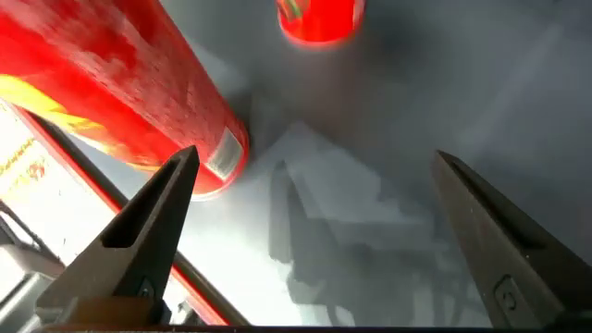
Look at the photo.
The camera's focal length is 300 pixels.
Input: How far off is point x=520, y=20 from whoever took this picture, in metres?
Output: 0.242 m
Input: distance camera point x=143, y=154
Give it in metres.
Output: 0.139 m
Input: What's the depth to point x=404, y=214, in metres?
Output: 0.204 m
Input: Work out whether point x=363, y=302 or point x=475, y=197 is the more distant one.
Output: Point x=363, y=302
Input: From the camera, how far is point x=334, y=155, in metres?
Output: 0.223 m
Input: Point x=304, y=196 is how far from the camera, in metres?
Output: 0.215 m
Input: What's the as-the-crow-flies distance from point x=363, y=302 to point x=520, y=20, in metres?
Output: 0.253 m
